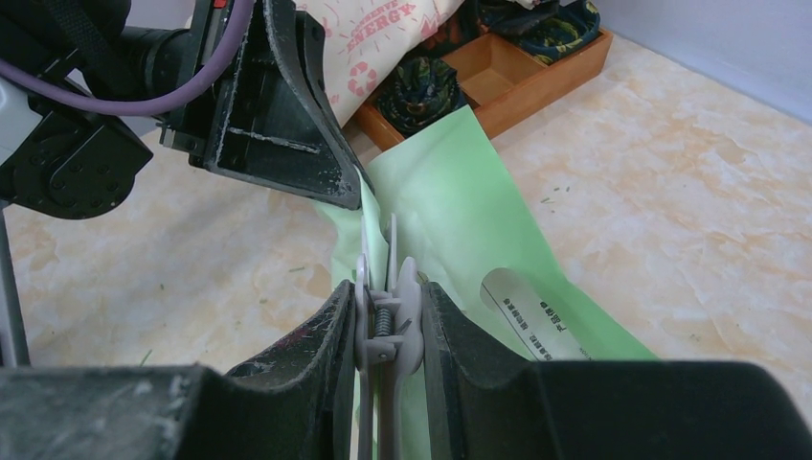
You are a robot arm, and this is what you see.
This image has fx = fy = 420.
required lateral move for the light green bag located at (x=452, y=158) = right
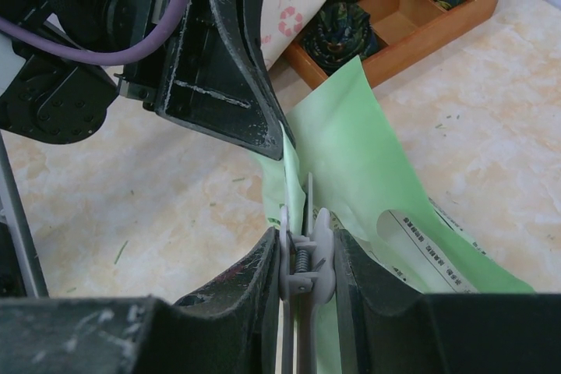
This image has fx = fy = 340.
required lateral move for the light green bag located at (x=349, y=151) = right
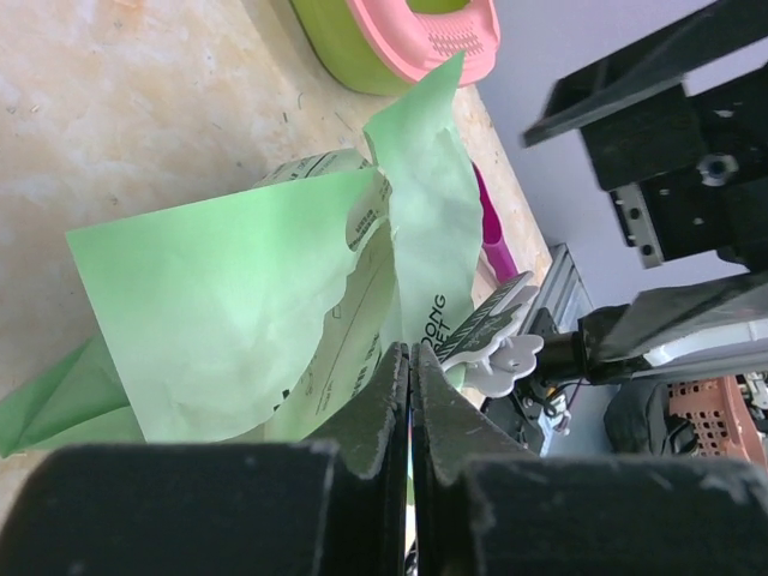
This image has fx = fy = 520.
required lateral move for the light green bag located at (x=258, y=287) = left
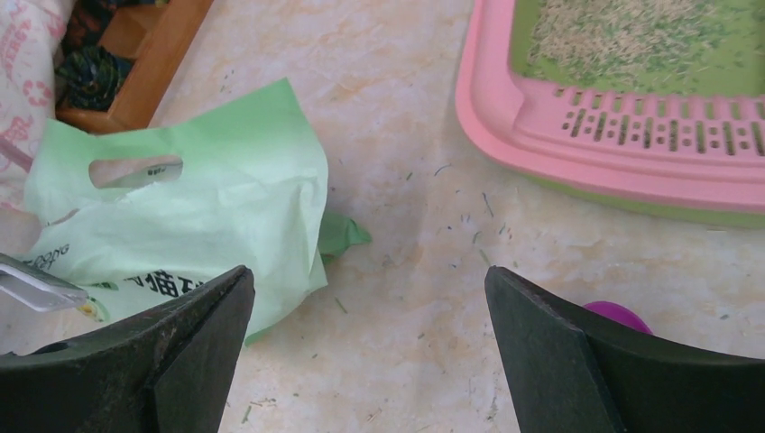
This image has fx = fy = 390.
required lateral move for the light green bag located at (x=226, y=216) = left
